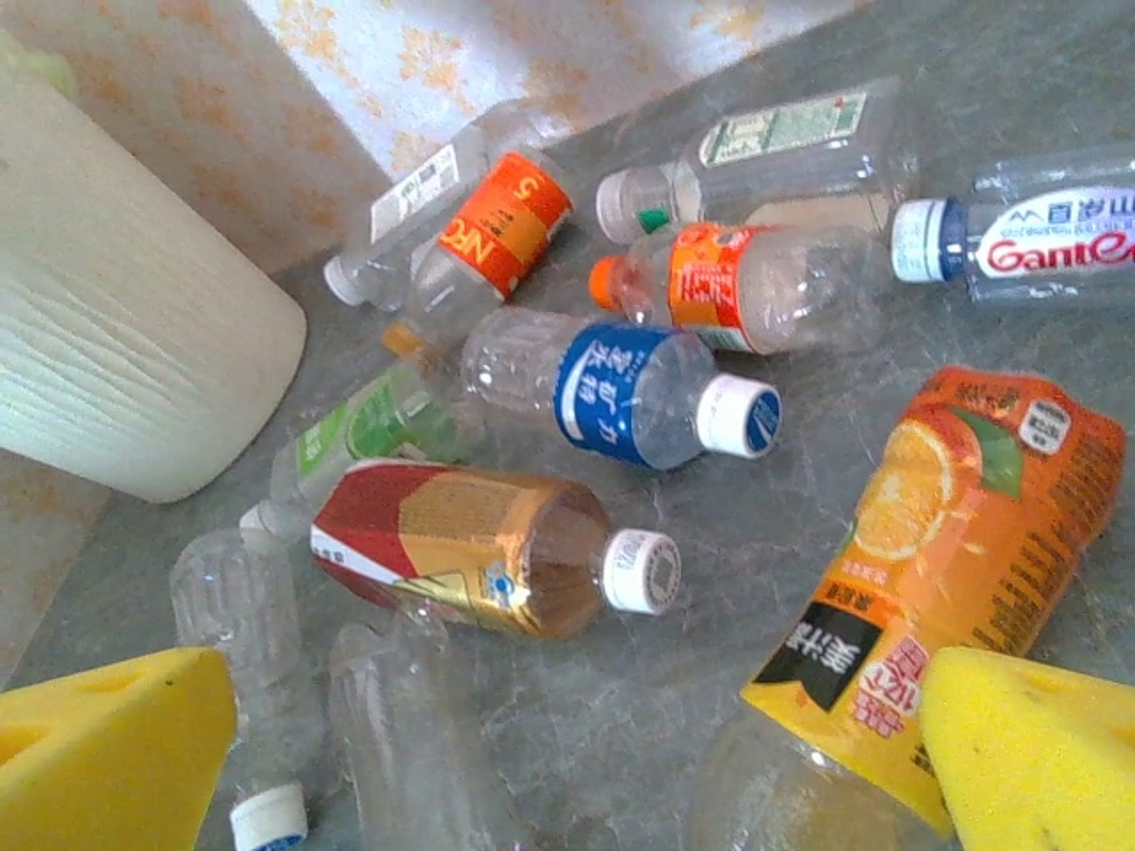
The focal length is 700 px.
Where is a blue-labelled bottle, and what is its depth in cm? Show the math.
Pixel: (635, 394)
Endpoints: (612, 455), (630, 325)
Size in the image = √((630 − 612)² + (455 − 325)²) = 131 px
Actual size ≈ 5.6 cm
Distance from the camera = focal length × actual size ÷ size in the image = 700 × 5.6 ÷ 131 = 29.9 cm
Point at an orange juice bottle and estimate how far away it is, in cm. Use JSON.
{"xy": [995, 483], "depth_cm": 18.9}
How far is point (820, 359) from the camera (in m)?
0.31
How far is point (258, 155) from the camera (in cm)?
62.6
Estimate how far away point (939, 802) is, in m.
0.17
